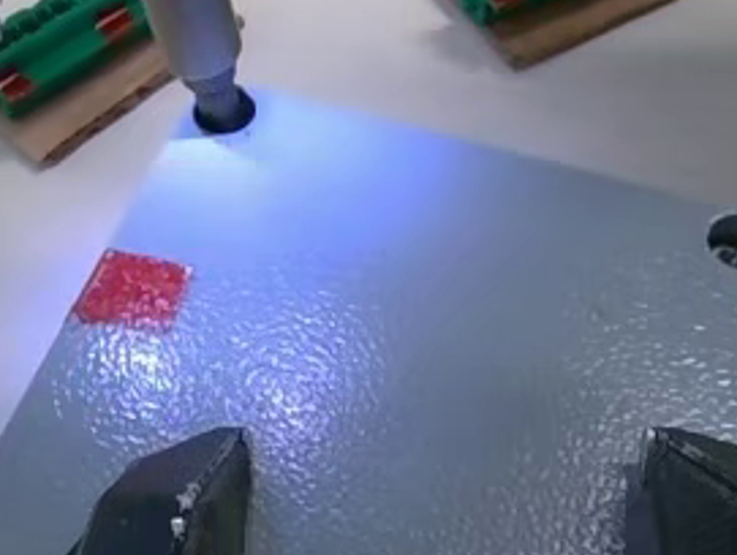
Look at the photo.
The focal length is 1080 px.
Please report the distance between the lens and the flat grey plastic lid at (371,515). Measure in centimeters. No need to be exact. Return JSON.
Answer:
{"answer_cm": 10}
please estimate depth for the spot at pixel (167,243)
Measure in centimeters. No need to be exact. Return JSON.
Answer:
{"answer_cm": 12}
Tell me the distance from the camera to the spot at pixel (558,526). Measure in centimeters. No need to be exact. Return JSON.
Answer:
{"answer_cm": 10}
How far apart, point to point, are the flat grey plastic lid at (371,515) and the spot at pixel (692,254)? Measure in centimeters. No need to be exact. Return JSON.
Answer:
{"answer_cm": 5}
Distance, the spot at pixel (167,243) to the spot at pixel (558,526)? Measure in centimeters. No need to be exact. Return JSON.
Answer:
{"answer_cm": 5}
